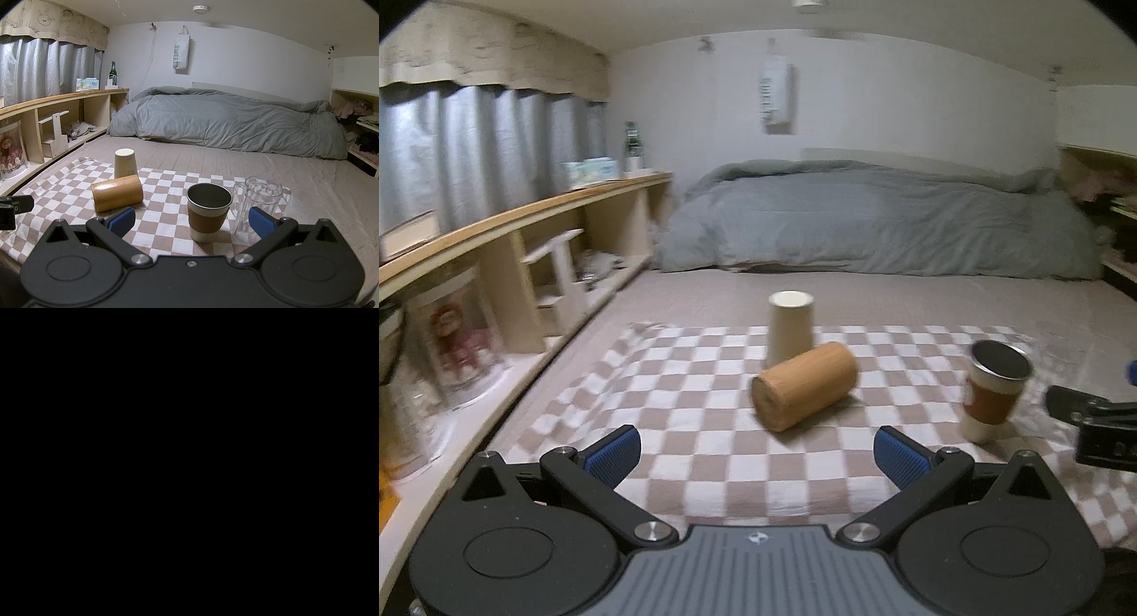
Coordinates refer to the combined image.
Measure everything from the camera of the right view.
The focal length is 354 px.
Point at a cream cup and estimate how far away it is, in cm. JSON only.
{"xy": [790, 324], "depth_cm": 46.6}
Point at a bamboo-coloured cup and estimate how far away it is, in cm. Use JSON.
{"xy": [803, 386], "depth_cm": 38.2}
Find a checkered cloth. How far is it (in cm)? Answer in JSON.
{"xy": [671, 456], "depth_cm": 36.8}
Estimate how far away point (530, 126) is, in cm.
81.5
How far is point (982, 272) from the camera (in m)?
1.082
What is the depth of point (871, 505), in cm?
30.6
